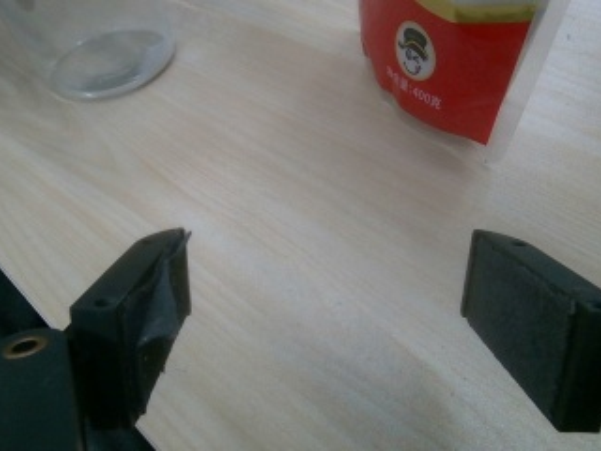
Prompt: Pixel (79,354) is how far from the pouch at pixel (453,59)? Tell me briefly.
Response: Roughly 147 mm in a straight line.

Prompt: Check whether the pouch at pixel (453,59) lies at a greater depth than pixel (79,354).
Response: yes

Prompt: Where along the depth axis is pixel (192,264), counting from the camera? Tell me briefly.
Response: Roughly 159 mm from the viewpoint.

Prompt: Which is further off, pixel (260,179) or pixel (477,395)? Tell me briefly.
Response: Pixel (260,179).

